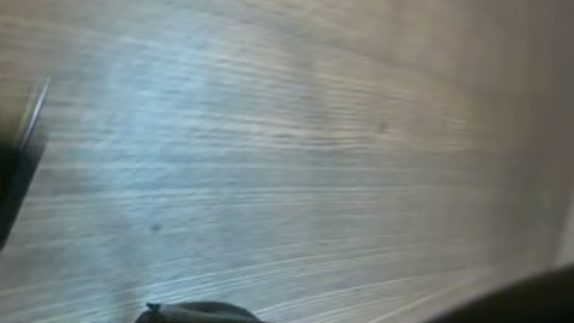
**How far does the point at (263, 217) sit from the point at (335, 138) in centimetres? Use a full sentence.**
distance from the point at (335, 138) to the point at (263, 217) is roughly 6 cm

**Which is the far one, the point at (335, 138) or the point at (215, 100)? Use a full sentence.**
As for the point at (335, 138) and the point at (215, 100), the farther away is the point at (335, 138).

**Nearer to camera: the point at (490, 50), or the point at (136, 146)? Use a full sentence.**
Of the two, the point at (490, 50) and the point at (136, 146), the one nearest the camera is the point at (136, 146).

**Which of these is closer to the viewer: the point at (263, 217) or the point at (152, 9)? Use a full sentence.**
Comparing how far the point at (263, 217) and the point at (152, 9) are from the camera, the nearer is the point at (152, 9).

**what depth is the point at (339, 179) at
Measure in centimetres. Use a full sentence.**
The distance between the lens and the point at (339, 179) is 31 cm.

